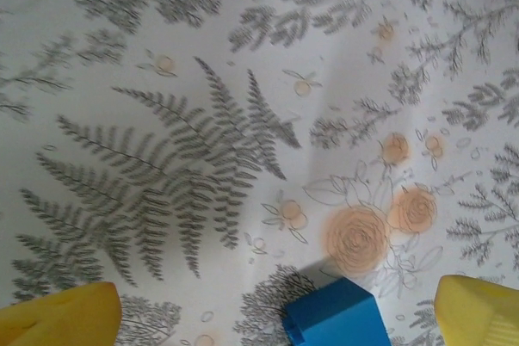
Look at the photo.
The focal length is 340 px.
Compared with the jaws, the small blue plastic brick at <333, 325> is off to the right.
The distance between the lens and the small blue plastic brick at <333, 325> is 6 inches.
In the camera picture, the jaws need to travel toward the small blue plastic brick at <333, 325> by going down.
